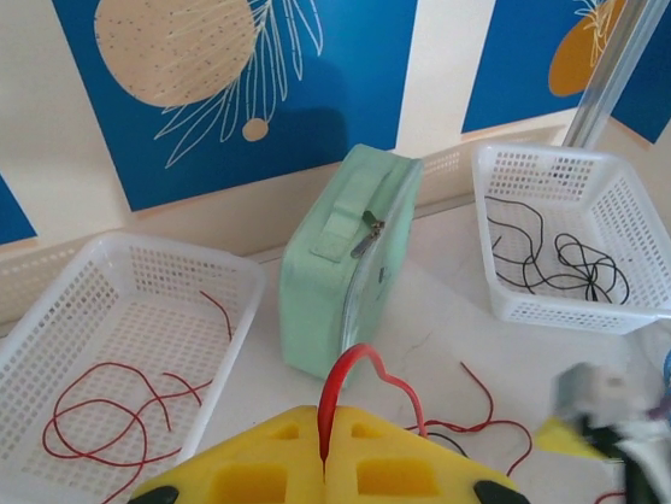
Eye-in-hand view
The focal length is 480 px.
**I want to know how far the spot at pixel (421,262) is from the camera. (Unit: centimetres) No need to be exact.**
Around 78 centimetres.

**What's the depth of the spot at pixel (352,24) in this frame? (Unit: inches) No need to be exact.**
The depth is 23 inches.

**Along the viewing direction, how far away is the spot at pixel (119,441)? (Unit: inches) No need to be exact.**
Its depth is about 22 inches.

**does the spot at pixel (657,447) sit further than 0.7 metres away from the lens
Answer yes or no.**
No.

